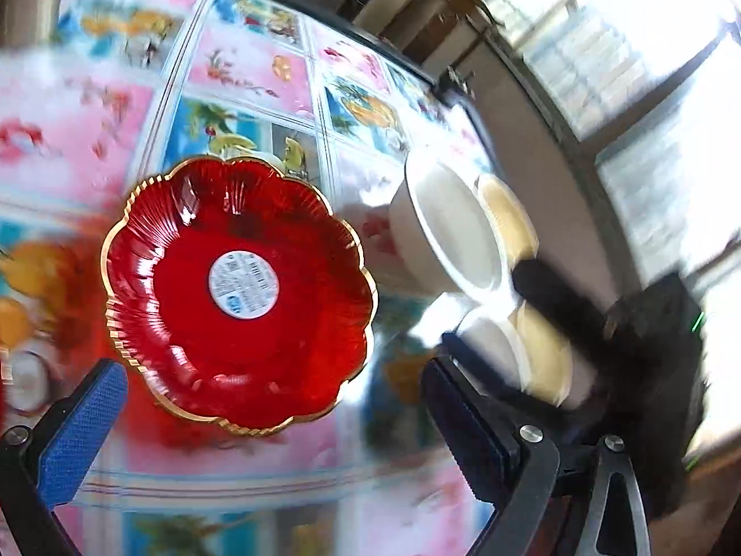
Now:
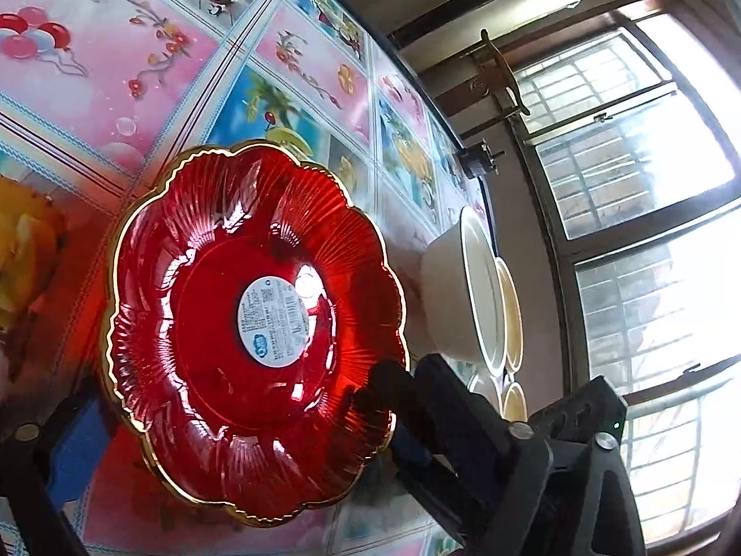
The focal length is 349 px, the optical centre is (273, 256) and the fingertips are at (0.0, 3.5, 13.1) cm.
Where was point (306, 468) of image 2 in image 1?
[294, 389]
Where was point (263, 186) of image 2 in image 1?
[202, 190]
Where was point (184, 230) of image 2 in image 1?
[148, 239]
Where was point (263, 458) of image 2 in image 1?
[254, 387]
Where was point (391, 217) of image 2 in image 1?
[350, 171]
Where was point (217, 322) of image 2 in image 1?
[194, 294]
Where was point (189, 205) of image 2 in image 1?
[146, 221]
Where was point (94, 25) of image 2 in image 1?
[55, 114]
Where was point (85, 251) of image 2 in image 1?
[94, 270]
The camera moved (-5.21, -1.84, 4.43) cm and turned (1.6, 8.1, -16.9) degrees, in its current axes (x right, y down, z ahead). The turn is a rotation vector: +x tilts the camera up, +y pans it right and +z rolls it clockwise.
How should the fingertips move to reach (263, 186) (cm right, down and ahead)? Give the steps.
Same point in image 1: (202, 190)
Lens distortion: small
With the camera's turn undone = (202, 190) rotated by (-1.6, -8.1, 16.9) degrees = (172, 172)
Parallax in x = 172 - 263 = -91 px
Pixels from centre = 172 - 273 = -101 px
Depth = (focal length × move right - pixels from centre × move ahead) / parallax = (349 × (-5.21) - (-101) × 4.43) / (-91) = (-1818.29 - (-447.43)) / (-91) = -1370.86 / (-91) = 15.1 cm
Right of the camera = (x - centre x) × depth / focal length = (263 - 273) × 15.1 / 349 = -0.4 cm
Down from the camera = (y - centre y) × depth / focal length = (186 - 256) × 15.1 / 349 = -3.0 cm
Offset = (right, down, depth) - fingertips = (-0.4, -3.0, 15.1) - (0.0, 3.5, 13.1) = (-0.4, -6.5, 2.0) cm
Between the fingers? no
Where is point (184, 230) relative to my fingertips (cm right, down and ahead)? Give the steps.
Same point in image 1: (148, 239)
Lens distortion: small
With the camera's turn undone = (148, 239) rotated by (-1.6, -8.1, 16.9) degrees = (100, 203)
Parallax in x = 100 - 184 = -84 px
Pixels from centre = 100 - 273 = -173 px
Depth = (focal length × move right - pixels from centre × move ahead) / parallax = (349 × (-5.21) - (-173) × 4.43) / (-84) = (-1818.29 - (-766.39)) / (-84) = -1051.9 / (-84) = 12.5 cm
Right of the camera = (x - centre x) × depth / focal length = (184 - 273) × 12.5 / 349 = -3.2 cm
Down from the camera = (y - centre y) × depth / focal length = (230 - 256) × 12.5 / 349 = -0.9 cm
Offset = (right, down, depth) - fingertips = (-3.2, -0.9, 12.5) - (0.0, 3.5, 13.1) = (-3.2, -4.4, -0.6) cm
Between the fingers? no
